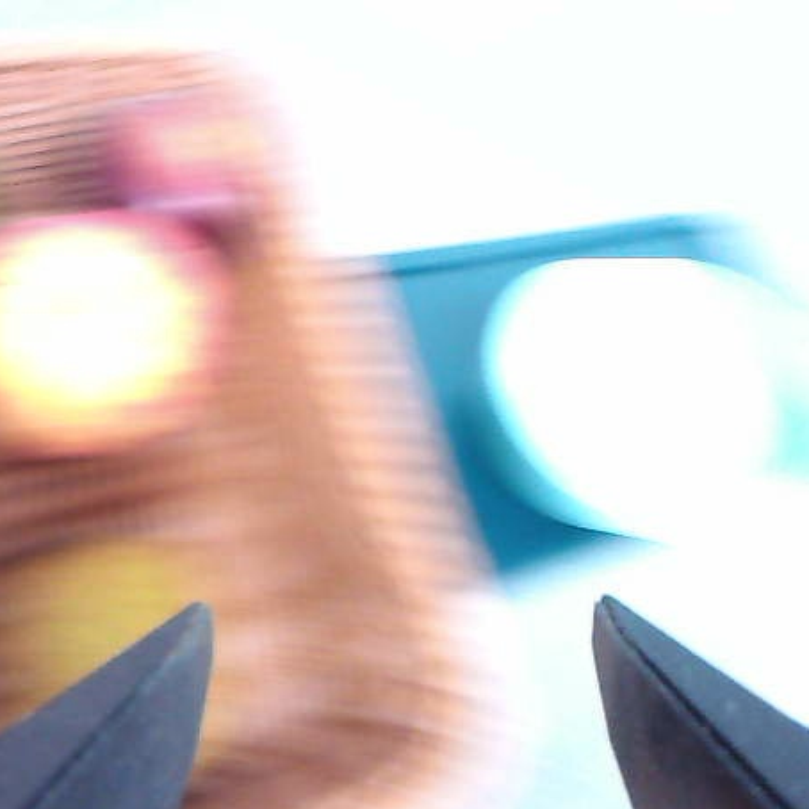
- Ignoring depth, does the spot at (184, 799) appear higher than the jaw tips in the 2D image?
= no
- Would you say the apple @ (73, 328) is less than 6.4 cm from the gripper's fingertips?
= no
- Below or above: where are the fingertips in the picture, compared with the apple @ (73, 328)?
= below
